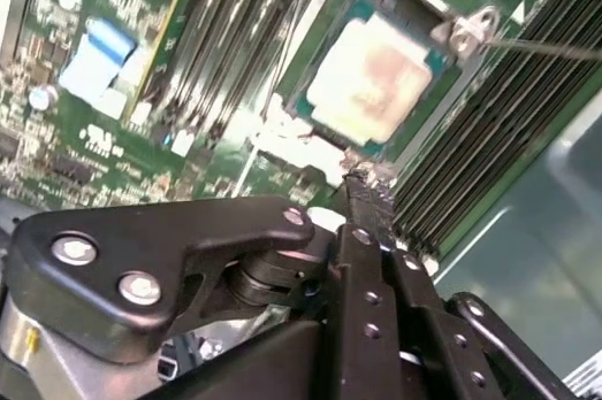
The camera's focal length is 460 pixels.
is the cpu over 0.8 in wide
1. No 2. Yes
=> 2
